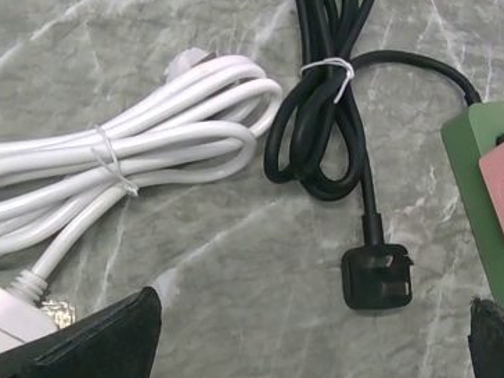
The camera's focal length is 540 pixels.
<question>The green power strip doesn't move. Which way, right or left, does the black plug need to travel in the image to reach it?
[a] right
[b] left</question>
<answer>a</answer>
<question>Please state whether the green power strip is down or up from the black plug in the image frame.
[a] down
[b] up</question>
<answer>b</answer>
